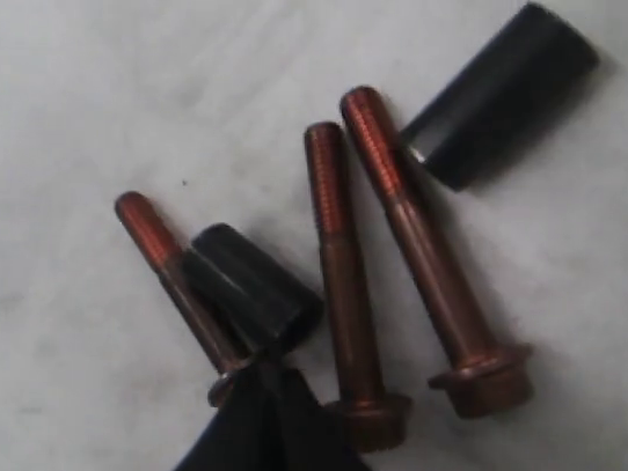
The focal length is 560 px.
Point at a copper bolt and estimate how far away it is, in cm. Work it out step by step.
Position in the image: (371, 416)
Endpoints: (305, 155), (380, 449)
Apparent size = sqrt((380 - 305)^2 + (449 - 155)^2) = 303 px
Physical size ≈ 6.7 cm
Distance from the camera = focal length * physical size / apparent size = 560 * 6.7 / 303 = 12.4 cm
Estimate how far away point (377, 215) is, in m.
0.13
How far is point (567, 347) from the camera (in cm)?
11.0
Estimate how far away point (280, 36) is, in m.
0.14
